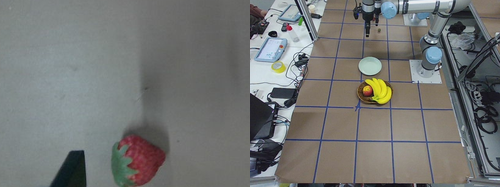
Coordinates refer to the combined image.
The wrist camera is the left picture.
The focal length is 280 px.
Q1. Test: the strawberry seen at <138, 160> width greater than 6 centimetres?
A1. No.

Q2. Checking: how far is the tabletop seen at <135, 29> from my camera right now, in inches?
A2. 7.5 inches.

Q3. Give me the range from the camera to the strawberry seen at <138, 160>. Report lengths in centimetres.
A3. 17.9 centimetres.

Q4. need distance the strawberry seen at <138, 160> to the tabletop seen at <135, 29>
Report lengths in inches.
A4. 3.4 inches.

